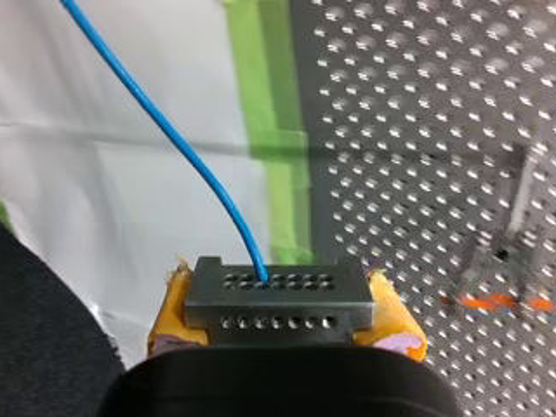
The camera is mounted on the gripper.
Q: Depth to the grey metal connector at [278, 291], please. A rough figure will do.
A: About 12cm.
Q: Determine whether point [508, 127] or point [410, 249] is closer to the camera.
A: Point [508, 127].
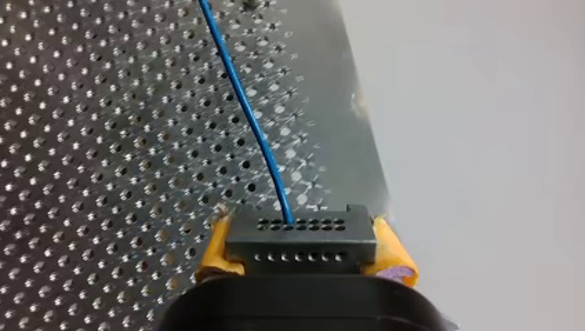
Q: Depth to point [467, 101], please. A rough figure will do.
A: About 36cm.
